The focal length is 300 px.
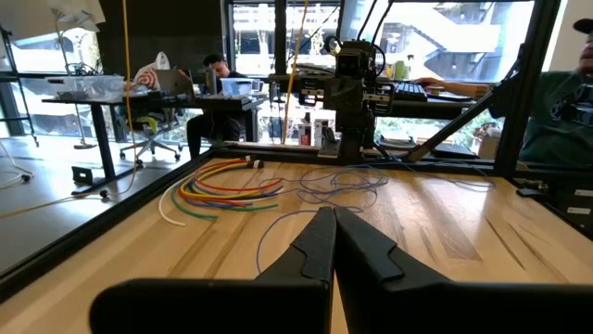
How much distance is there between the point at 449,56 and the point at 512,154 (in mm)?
3063

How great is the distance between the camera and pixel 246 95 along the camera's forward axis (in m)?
2.405

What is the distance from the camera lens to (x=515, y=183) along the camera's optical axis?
27.30 inches

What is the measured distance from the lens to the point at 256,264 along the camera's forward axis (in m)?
0.374

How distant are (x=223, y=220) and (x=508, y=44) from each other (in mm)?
3828

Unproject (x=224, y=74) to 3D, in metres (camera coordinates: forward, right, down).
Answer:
(2.679, -0.665, -0.853)

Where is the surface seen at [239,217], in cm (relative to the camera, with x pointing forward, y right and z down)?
(49.7, -9.8, 7.9)

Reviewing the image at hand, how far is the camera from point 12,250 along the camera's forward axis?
6.028 feet

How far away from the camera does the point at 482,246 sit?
431mm

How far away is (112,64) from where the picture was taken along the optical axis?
11.798 feet

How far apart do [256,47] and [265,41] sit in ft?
0.417

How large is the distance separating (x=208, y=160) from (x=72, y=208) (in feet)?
7.424

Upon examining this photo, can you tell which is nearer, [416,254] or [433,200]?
[416,254]

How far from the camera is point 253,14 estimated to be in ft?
10.735

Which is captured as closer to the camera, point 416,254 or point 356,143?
point 416,254

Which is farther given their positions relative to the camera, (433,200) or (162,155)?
(162,155)

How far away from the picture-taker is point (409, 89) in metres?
1.192

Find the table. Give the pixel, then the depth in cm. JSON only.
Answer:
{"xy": [463, 223], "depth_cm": 49.9}
